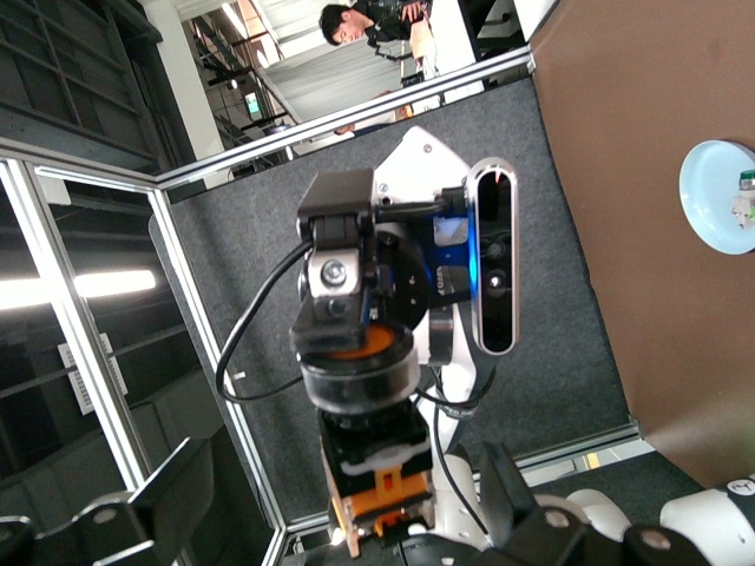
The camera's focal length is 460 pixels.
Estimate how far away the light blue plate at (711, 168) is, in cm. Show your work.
True span: about 18.1 cm
Edges: (717, 140), (717, 250)
Apparent span = 250 - 140 = 110 px
Distance = focal length * true span / apparent span = 460 * 18.1 / 110 = 75.7 cm
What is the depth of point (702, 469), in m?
1.07
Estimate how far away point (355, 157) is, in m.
1.44
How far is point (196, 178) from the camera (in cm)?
138.7
